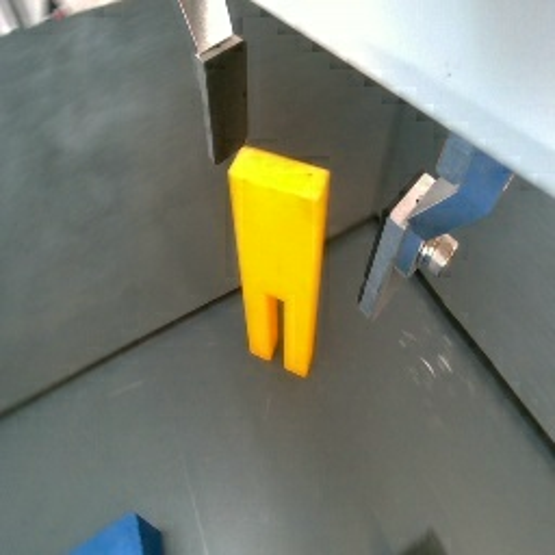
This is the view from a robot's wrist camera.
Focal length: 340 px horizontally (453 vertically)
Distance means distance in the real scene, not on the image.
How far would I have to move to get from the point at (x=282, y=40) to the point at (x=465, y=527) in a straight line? 33.4 cm.
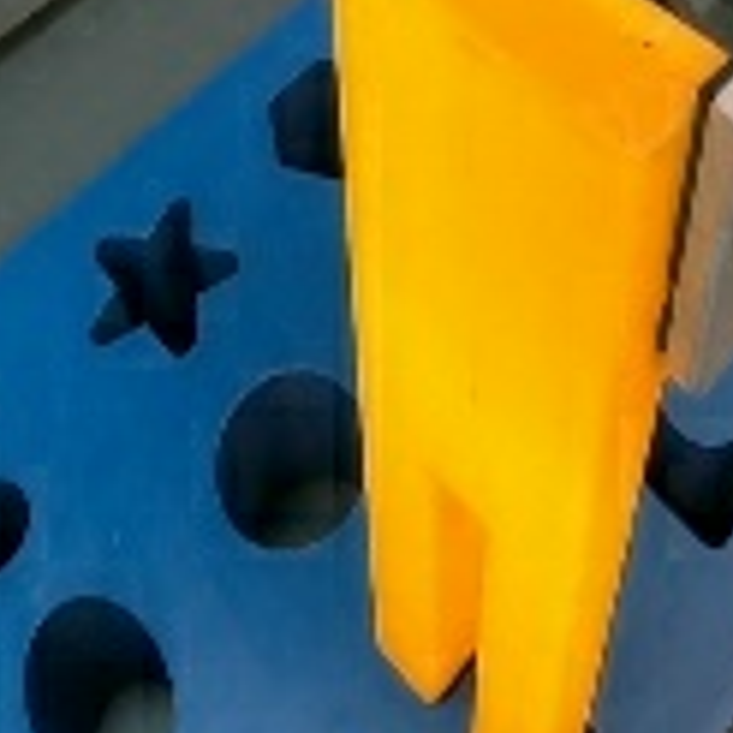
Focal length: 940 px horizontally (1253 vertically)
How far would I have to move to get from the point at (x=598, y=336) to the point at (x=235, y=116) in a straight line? 22.5 cm.
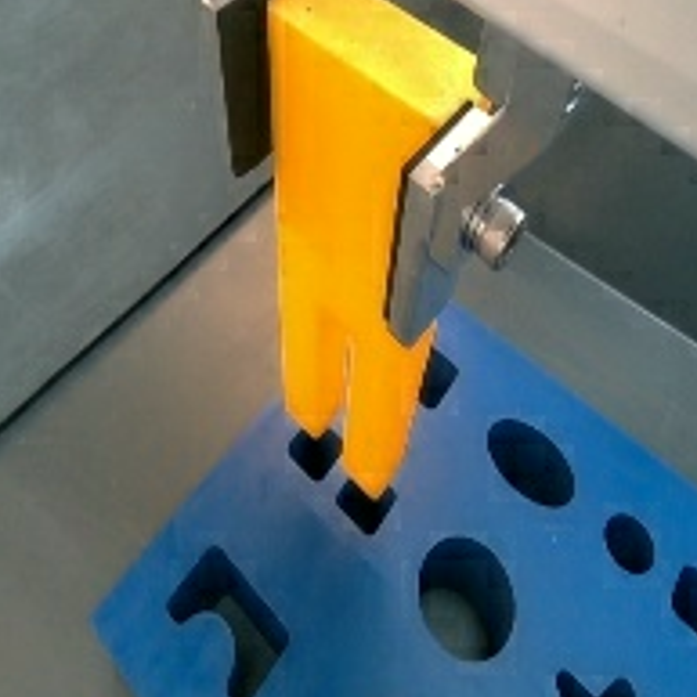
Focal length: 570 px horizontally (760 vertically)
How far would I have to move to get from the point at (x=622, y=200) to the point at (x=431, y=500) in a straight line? 22.7 cm.
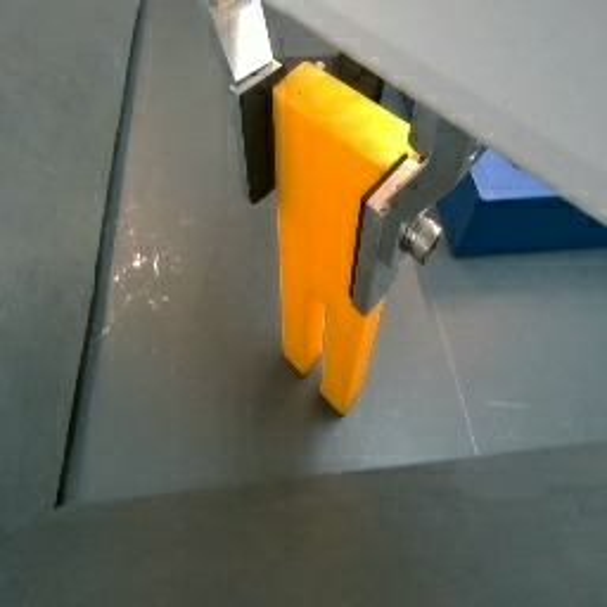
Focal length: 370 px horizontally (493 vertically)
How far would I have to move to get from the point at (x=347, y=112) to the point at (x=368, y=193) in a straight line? 2.7 cm.
